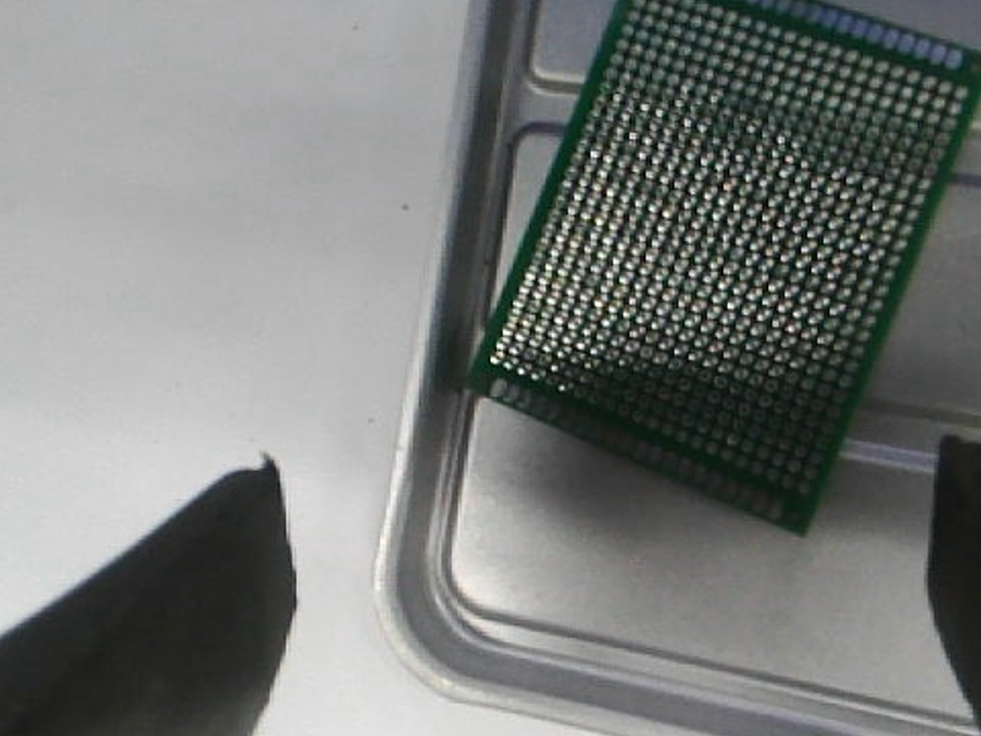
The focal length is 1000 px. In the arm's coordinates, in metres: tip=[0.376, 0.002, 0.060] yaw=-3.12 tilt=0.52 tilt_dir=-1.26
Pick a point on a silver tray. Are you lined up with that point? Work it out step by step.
Silver tray: pixel (552, 581)
Where the gripper would land: (661, 492)
Offset right in the picture ≈ -0.018 m
Offset up in the picture ≈ -0.015 m
Picture right, in the arm's axes = (cos(yaw), sin(yaw)) = (cos(-3.12), sin(-3.12)) = (-1.000, -0.022)
Picture up, in the arm's axes = (-sin(yaw), cos(yaw)) = (0.022, -1.000)
Move = offset right × picture right + offset up × picture up = -0.018 × (-1.000, -0.022) + (-0.015) × (0.022, -1.000) = (0.018, 0.015) m
Goal = tip + move = (0.376, 0.002) + (0.018, 0.015) = (0.394, 0.017) m
Length of the move = √(0.018² + 0.015²) = 0.023 m
Lined up (within 0.02 m)? 0.023 ≥ 0.02, so no
